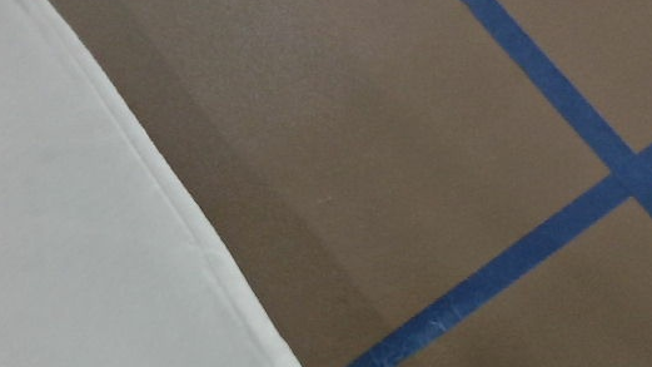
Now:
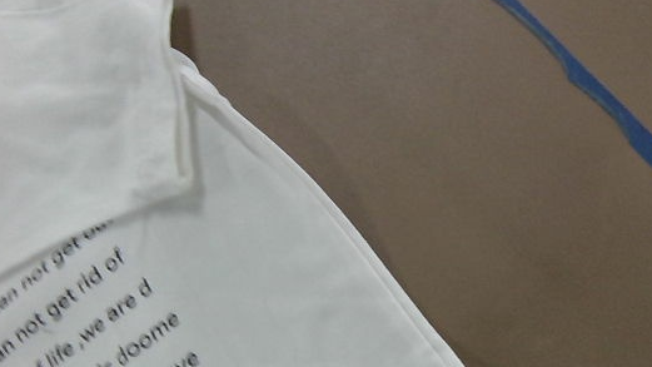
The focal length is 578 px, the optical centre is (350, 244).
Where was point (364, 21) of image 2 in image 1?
out of view
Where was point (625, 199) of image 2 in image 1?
[428, 34]
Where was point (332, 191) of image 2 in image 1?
[93, 23]
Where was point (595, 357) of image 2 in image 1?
[380, 213]
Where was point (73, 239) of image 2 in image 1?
out of view
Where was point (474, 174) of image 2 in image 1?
[262, 5]
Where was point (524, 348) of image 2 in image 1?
[301, 204]
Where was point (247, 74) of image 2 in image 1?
out of view
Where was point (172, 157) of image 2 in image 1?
out of view
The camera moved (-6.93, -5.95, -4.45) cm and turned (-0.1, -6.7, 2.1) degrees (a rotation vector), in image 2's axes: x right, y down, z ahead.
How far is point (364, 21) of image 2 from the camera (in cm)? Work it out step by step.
Match in image 1: out of view, so can't triangulate
Depth by eye ≈ 30.1 cm
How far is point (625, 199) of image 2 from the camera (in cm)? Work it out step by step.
Match in image 1: (428, 34)
Lens distortion: small
With the camera's turn undone = (428, 34) rotated by (0.1, 6.7, -2.1) degrees = (490, 24)
Disparity in y = 24 − 199 = -175 px
Pixels from centre = 24 − 244 = -220 px
Depth = (focal length × move down − pixels from centre × move ahead) / disparity = (578 × (-5.95) − (-220) × (-4.45)) / (-175) = (-3439.1 − 979) / (-175) = -4418.1 / (-175) = 25.2 cm
